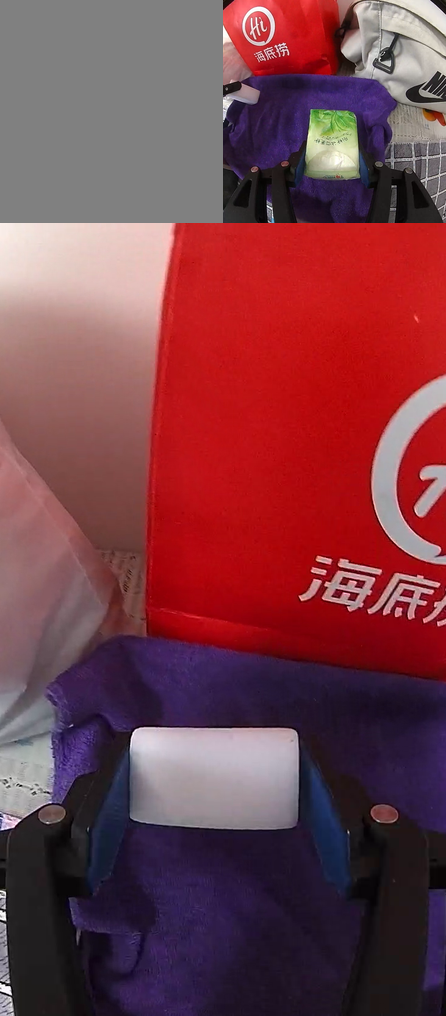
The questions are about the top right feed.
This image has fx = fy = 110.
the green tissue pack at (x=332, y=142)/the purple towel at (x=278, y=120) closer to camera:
the green tissue pack
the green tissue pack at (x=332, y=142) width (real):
48 millimetres
